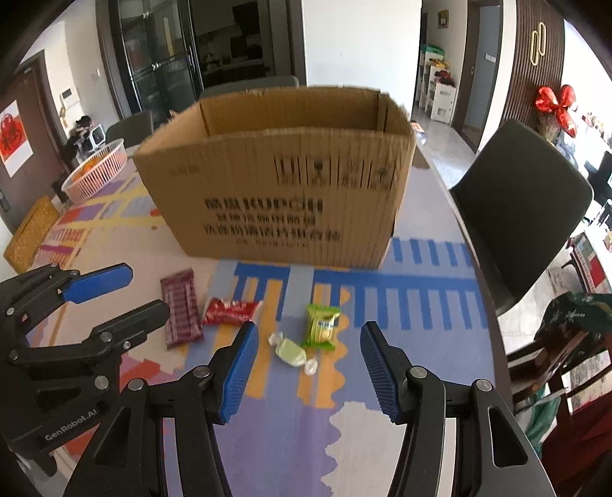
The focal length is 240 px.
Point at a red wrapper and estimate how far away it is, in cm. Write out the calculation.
Pixel: (229, 311)
Edges: (230, 325), (231, 301)
Span in the image = sqrt((231 - 230)^2 + (325 - 301)^2) = 24 px
Physical span: about 2.2 cm
Depth = focal length * physical span / span in the image = 240 * 2.2 / 24 = 22.0 cm
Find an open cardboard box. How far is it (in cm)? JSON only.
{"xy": [275, 183], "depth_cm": 16.6}
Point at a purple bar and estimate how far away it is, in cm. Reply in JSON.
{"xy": [181, 310], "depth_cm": 21.8}
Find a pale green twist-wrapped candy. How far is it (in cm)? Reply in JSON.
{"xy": [293, 352], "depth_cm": 18.9}
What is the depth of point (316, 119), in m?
0.247
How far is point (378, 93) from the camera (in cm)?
20.6
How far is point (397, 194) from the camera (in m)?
0.160
